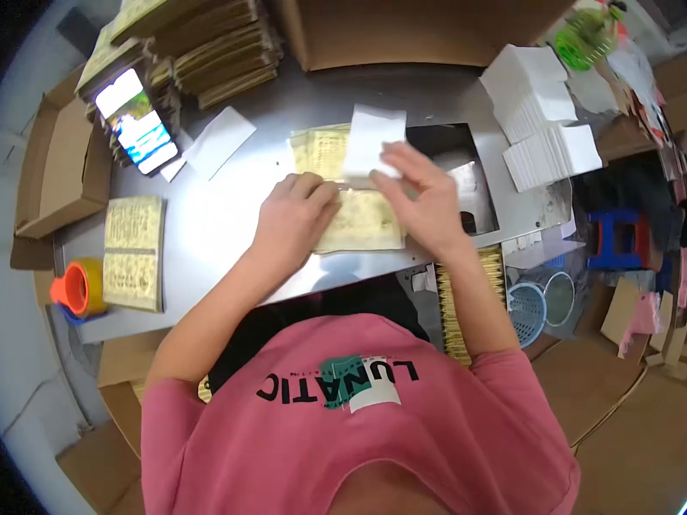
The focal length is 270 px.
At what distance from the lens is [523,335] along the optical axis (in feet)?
2.912

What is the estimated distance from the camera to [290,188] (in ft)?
0.902

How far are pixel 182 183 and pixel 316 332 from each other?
28.6cm

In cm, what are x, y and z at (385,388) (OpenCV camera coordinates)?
(3.9, 12.9, 23.5)

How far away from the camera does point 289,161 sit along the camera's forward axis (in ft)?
1.070

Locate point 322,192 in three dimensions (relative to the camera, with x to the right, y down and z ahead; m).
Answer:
(-0.023, -0.071, 0.284)

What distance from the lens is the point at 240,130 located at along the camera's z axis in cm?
32.0

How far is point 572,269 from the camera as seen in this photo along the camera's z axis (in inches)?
43.76

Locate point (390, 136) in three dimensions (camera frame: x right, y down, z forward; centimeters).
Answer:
(5.6, -15.1, 30.2)

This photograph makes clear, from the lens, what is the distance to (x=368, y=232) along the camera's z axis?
1.051 ft

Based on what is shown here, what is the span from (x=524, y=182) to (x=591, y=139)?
0.461 ft

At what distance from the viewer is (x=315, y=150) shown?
316 millimetres

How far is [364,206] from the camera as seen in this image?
32.8cm

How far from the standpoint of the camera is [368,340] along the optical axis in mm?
334

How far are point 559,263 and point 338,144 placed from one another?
117.3cm

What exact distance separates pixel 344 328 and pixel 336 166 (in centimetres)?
21.9
